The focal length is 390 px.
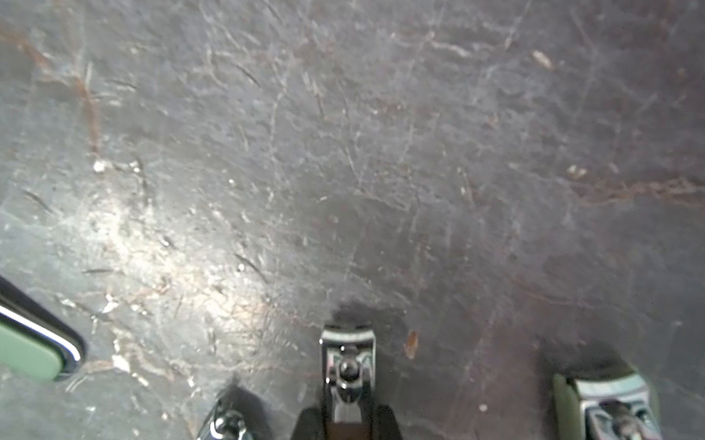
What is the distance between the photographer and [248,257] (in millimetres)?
96

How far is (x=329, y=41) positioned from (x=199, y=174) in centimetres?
4.2

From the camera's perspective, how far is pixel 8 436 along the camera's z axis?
0.353ft

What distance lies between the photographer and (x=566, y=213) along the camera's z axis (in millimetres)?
90

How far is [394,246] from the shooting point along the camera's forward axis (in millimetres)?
94

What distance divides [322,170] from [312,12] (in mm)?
33

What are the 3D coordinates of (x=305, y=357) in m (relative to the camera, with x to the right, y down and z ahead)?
(-0.012, 0.033, 0.099)

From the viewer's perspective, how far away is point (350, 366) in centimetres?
9.1

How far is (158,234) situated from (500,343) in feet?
0.292

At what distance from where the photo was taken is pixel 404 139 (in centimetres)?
8.9

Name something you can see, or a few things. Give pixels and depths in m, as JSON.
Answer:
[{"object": "small brown-handled clipper", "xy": [347, 363], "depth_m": 0.091}, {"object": "gray table", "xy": [463, 95], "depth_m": 0.087}]

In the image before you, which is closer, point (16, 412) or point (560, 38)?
point (560, 38)

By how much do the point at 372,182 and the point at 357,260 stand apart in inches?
0.71

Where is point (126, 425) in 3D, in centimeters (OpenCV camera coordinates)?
(-6.2, 5.3, 10.5)

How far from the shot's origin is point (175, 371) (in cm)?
10.2

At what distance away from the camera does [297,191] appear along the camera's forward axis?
0.092m
